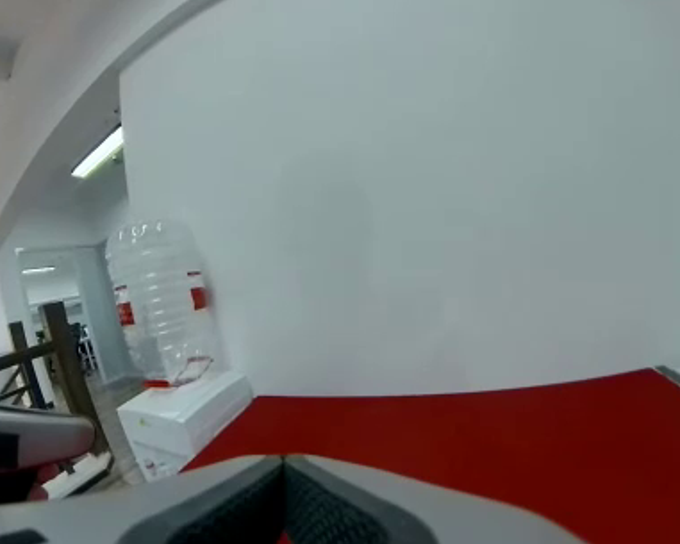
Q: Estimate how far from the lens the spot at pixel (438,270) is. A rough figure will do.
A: approx. 64cm
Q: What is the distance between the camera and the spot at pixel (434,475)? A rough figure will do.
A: approx. 38cm
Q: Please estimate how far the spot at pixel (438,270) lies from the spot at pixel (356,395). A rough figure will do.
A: approx. 38cm
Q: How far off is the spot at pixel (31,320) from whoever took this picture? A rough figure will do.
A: approx. 220cm
